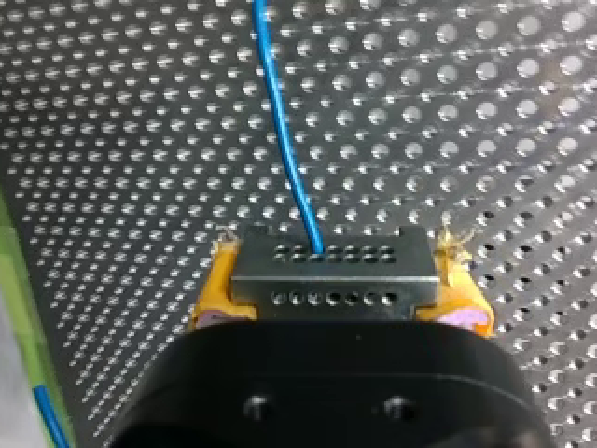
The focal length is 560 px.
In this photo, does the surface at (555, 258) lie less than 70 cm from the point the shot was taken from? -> yes
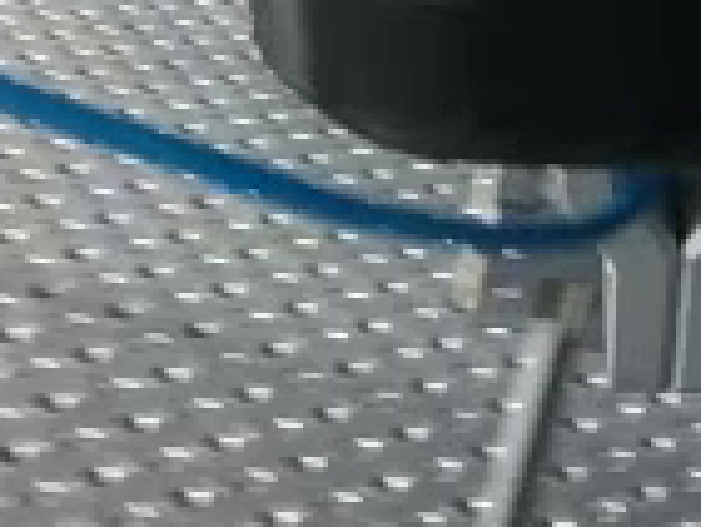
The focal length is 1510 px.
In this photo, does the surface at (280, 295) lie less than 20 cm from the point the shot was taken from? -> no
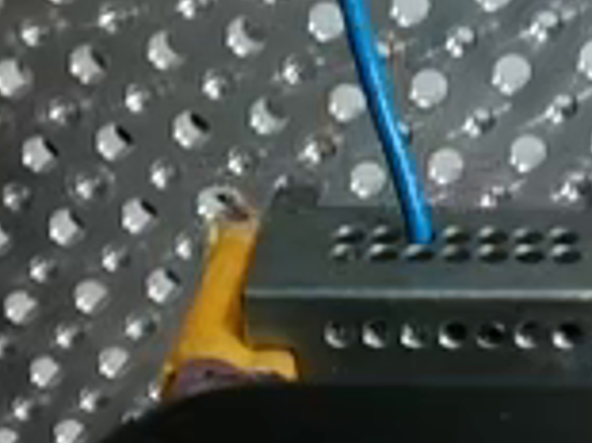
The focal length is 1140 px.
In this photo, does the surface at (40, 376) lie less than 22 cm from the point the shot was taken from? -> no
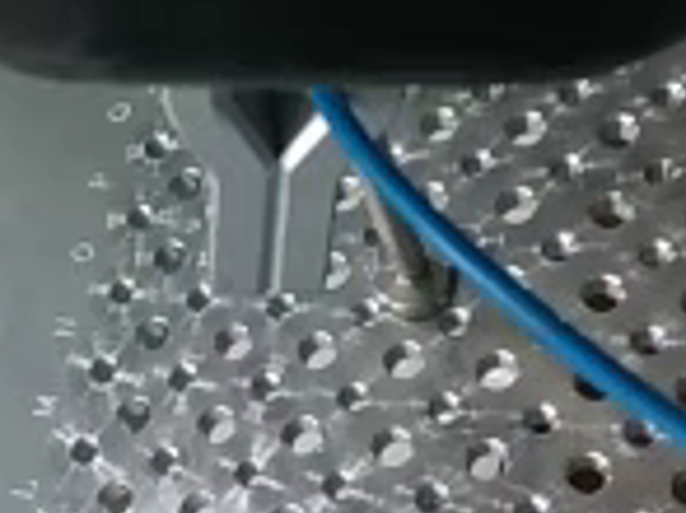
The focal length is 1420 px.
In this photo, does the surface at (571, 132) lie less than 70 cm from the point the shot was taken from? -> yes
